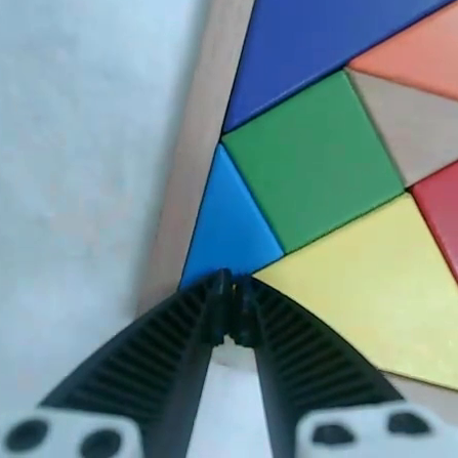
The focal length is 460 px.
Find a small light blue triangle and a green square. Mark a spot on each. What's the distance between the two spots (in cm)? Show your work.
Small light blue triangle: at (223, 226), depth: about 12.5 cm
Green square: at (315, 166), depth: about 12.1 cm
Gap across the image: about 2.9 cm
Depth gap = 12.5 - 12.1 = 0.4 cm
Total distance = sqrt(gap across the image^2 + depth gap^2) = sqrt(2.9^2 + 0.4^2) = 2.9 cm
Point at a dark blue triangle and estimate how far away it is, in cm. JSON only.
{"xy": [318, 27], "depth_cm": 11.4}
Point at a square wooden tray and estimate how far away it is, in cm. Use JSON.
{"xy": [186, 151], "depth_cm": 12.2}
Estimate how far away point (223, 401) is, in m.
0.14
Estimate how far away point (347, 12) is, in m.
0.11
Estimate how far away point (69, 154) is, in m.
0.13
